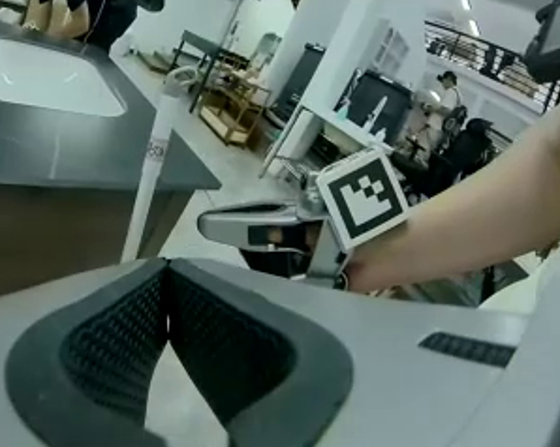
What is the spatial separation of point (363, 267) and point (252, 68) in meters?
3.129

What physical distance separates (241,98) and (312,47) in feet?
3.224

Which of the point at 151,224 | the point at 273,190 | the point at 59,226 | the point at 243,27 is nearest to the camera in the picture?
the point at 59,226

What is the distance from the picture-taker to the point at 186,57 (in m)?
3.402

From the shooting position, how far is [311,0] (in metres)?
2.711

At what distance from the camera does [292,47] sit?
9.656ft

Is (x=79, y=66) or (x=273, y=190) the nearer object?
(x=79, y=66)

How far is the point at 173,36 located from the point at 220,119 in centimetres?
250.1

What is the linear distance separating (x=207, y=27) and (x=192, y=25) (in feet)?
0.957

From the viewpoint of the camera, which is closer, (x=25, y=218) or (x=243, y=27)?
(x=25, y=218)

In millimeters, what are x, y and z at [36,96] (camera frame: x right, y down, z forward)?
(-380, -183, 307)

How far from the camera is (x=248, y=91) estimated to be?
286.7cm

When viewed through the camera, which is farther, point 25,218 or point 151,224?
point 151,224

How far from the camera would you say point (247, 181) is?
2337 millimetres

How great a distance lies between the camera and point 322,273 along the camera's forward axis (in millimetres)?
274

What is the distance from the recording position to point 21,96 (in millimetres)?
281

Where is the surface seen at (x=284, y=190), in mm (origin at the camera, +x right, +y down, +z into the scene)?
(45, -280, 2587)

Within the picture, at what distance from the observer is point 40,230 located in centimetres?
32.0

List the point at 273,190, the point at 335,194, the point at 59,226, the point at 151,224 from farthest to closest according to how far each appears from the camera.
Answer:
1. the point at 273,190
2. the point at 151,224
3. the point at 59,226
4. the point at 335,194

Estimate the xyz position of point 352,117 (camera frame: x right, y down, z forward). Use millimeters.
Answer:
(669, -876, 2502)

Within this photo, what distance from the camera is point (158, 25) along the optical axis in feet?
11.753

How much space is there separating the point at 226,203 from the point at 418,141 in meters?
2.067
